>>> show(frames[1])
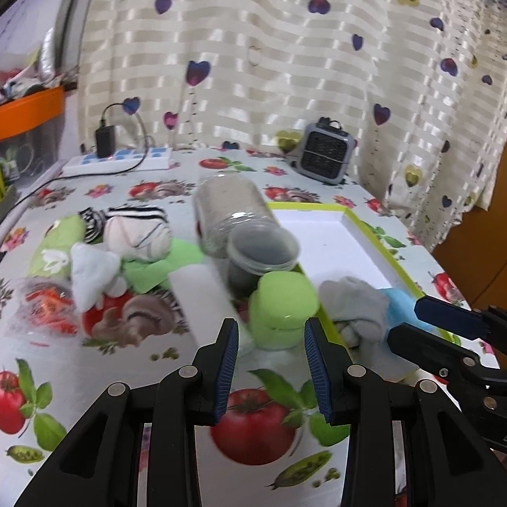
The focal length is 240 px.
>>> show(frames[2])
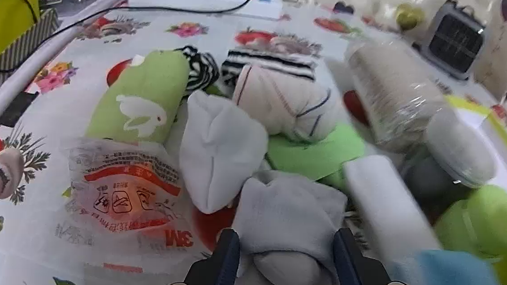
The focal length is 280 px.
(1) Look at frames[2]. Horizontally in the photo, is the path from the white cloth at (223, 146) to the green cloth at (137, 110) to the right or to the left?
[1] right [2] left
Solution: 2
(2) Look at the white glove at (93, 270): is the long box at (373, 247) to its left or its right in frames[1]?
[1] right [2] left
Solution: 1
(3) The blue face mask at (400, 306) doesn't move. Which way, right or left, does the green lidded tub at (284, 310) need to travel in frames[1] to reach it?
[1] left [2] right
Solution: 2
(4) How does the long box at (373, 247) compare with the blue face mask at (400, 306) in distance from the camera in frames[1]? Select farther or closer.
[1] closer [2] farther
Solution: 2
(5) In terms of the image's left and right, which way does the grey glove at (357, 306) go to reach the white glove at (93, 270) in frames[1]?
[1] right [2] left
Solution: 2
